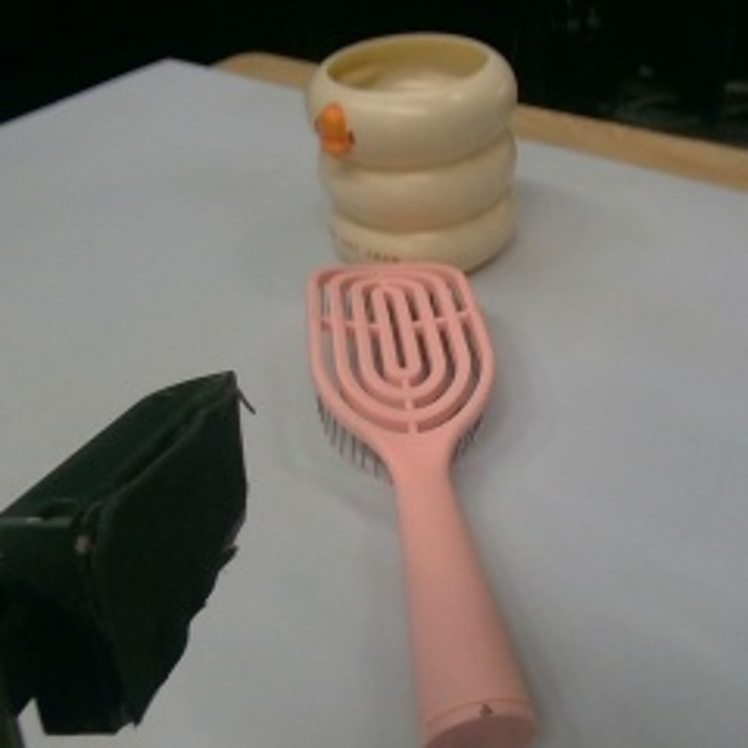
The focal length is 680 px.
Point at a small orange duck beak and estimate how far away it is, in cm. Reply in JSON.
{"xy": [331, 119], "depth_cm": 29.8}
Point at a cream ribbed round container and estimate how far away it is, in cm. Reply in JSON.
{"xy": [428, 129], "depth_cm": 29.7}
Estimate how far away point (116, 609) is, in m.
0.063
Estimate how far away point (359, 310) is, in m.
0.289
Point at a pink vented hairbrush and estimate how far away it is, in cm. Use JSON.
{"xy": [400, 341], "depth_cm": 27.7}
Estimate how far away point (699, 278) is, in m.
0.345
